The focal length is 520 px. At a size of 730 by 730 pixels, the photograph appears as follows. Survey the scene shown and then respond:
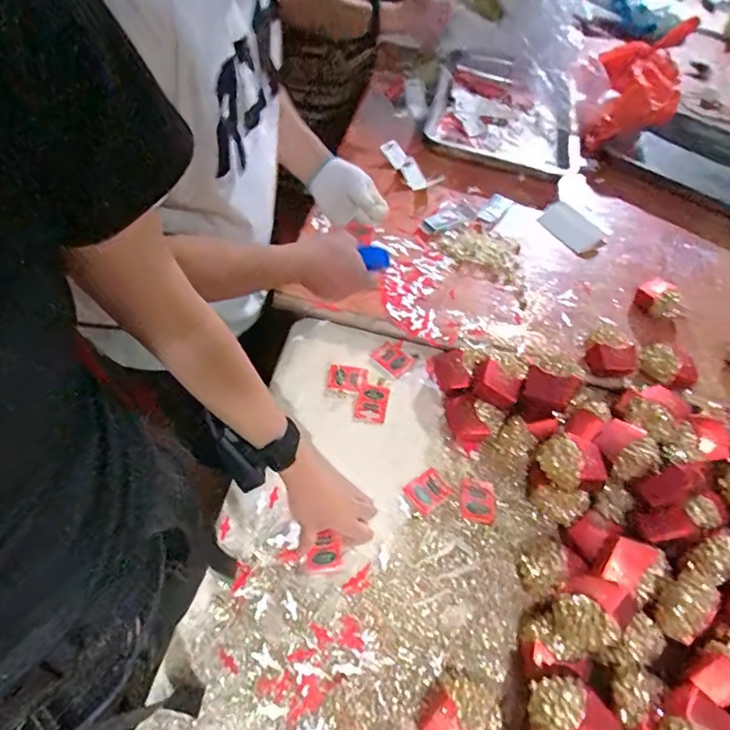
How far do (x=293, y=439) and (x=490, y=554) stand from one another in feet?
1.009

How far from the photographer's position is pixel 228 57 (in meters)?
0.533

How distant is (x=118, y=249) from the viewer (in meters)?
0.350

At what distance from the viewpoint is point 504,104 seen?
1451mm

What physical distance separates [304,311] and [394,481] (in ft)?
1.039

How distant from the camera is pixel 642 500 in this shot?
0.672m

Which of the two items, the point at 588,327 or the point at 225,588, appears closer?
the point at 225,588

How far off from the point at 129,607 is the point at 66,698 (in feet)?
0.192

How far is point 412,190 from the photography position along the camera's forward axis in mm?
1112

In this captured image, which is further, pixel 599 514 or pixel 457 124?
pixel 457 124

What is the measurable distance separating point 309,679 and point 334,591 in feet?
0.303

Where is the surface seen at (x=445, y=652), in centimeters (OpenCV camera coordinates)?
(9.2, 32.6, 59.1)

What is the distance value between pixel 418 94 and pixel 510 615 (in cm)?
128.9

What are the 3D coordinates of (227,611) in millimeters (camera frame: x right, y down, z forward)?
(-155, 278, 587)

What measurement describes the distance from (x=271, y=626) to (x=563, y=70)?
65.87 inches

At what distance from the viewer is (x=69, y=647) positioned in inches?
12.28

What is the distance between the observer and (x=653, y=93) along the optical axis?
148.7cm

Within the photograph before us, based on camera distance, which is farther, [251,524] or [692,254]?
[692,254]

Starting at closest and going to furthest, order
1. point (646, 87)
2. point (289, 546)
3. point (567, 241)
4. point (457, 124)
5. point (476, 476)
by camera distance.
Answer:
point (289, 546)
point (476, 476)
point (567, 241)
point (457, 124)
point (646, 87)

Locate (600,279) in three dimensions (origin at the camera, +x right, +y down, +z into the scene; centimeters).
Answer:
(45.6, -16.6, 100.8)

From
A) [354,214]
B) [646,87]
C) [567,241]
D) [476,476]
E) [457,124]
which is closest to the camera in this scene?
[476,476]

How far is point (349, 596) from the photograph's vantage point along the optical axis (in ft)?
2.017

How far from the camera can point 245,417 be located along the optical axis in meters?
0.503
